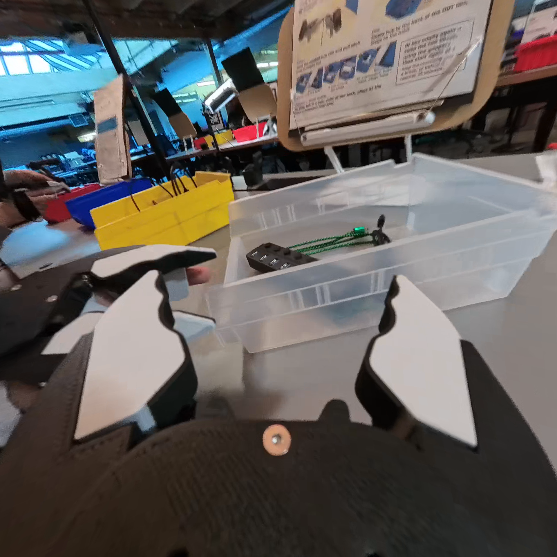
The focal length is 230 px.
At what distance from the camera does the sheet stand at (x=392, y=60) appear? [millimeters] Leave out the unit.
345
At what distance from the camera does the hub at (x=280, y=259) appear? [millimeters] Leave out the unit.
326
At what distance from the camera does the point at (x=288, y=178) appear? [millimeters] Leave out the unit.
775
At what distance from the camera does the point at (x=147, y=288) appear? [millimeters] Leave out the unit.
104
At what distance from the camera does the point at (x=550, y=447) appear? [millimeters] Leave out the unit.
141
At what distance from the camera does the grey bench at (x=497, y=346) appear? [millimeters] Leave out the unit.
195
